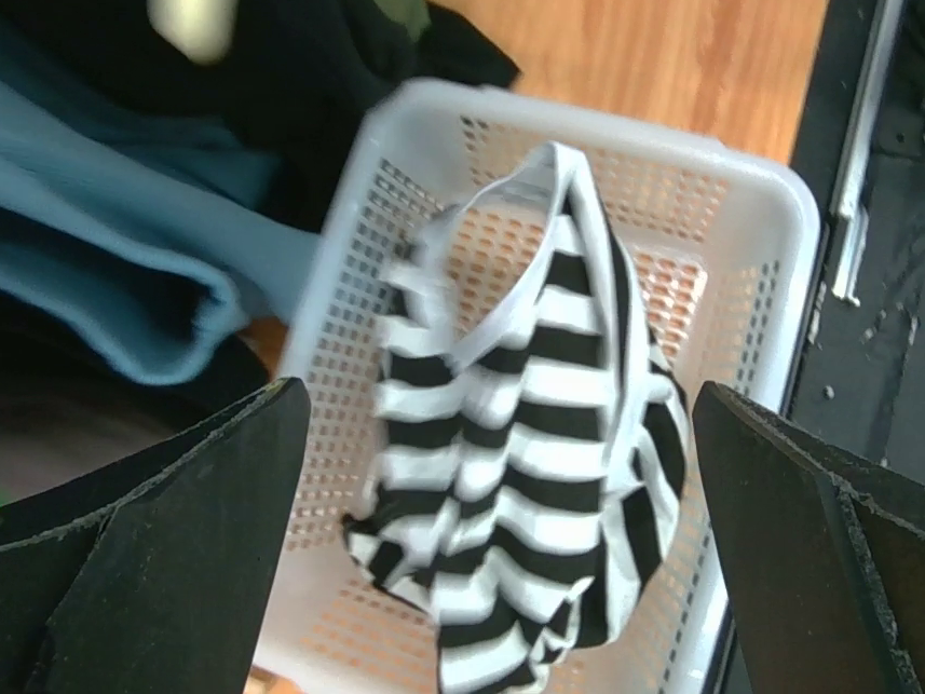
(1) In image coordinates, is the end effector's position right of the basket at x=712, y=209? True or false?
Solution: False.
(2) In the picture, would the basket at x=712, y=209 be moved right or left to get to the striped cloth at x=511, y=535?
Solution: Left.
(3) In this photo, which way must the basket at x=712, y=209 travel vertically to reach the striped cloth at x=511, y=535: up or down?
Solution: Down.
